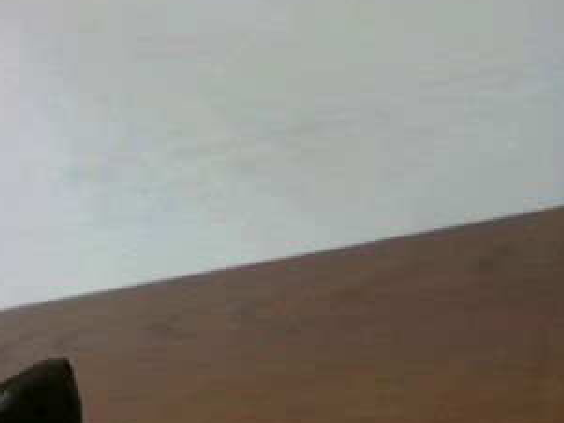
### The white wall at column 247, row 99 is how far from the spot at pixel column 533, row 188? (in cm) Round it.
31

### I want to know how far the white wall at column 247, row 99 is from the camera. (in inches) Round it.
25

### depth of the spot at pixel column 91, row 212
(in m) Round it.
0.73

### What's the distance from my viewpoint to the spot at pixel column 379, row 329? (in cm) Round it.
50

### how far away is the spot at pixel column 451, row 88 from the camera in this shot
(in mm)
567

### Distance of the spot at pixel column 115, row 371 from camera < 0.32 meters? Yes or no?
no

